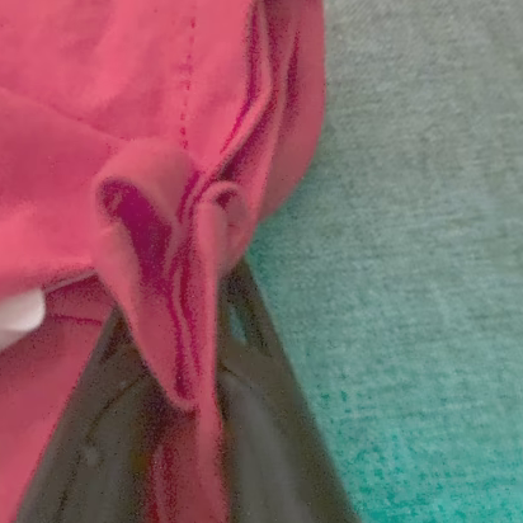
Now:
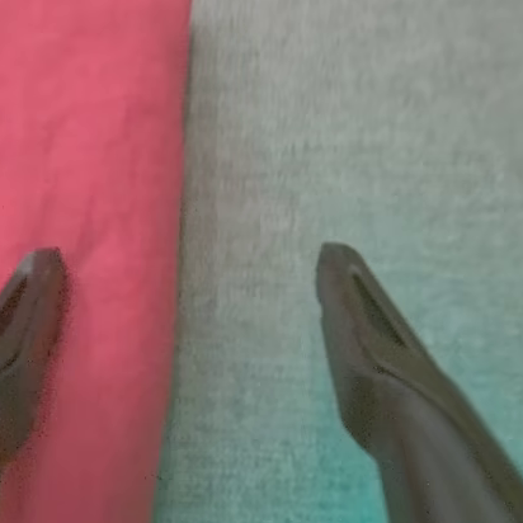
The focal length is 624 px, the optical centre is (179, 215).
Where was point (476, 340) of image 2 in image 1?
hidden
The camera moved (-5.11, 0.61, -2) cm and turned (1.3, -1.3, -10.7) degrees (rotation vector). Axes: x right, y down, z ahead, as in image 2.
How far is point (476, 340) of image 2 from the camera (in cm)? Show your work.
Same point in image 1: hidden, so can't triangulate
Estimated depth ≈ 11.3 cm
